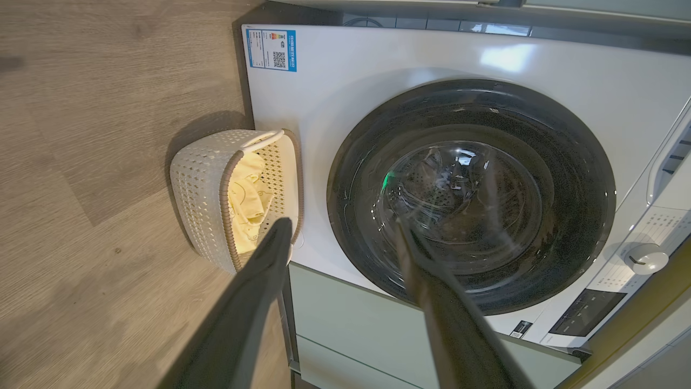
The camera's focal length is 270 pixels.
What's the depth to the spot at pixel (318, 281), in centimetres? Roughly 78.6 cm.
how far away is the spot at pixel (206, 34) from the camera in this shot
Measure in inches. Roughly 18.2 in from the viewpoint.
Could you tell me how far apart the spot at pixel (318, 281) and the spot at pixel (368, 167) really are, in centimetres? I get 44.2 cm.
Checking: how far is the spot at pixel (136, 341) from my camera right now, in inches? About 17.8 in from the camera.
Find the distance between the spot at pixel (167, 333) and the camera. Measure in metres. It's 0.511 m away.
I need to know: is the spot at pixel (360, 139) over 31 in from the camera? no
